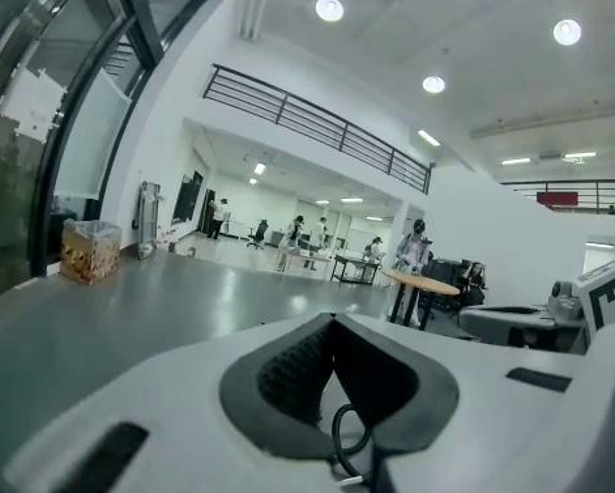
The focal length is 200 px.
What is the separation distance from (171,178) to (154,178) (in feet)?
2.835

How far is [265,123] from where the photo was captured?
3461 millimetres

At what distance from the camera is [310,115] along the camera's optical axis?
3877 millimetres

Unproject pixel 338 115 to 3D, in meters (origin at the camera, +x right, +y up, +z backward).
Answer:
(0.693, 3.094, -4.015)

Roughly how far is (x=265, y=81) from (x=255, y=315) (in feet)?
14.621

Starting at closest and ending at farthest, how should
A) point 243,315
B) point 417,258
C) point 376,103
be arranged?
point 243,315, point 417,258, point 376,103

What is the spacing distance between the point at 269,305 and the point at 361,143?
13.842 ft

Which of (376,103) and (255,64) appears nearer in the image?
(255,64)

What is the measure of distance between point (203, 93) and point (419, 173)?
19.987 ft

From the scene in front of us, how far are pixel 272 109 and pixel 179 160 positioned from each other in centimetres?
228.0

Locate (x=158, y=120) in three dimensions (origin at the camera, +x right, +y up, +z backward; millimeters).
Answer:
(-2222, 1712, -2188)

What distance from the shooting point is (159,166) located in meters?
2.861

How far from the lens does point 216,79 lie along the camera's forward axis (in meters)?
3.053

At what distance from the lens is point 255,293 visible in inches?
112.11

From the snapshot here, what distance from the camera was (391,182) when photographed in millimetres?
4735

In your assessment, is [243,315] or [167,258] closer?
[243,315]

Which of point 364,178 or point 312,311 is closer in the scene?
point 312,311

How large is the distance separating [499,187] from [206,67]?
22.325 feet

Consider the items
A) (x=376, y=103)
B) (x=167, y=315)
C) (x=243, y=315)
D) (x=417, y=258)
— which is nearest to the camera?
(x=167, y=315)

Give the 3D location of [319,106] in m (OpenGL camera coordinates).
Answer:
(0.204, 3.161, -3.804)

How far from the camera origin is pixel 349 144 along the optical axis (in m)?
4.298

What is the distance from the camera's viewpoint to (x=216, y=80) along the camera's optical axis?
3.062 meters

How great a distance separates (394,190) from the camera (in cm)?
481.8
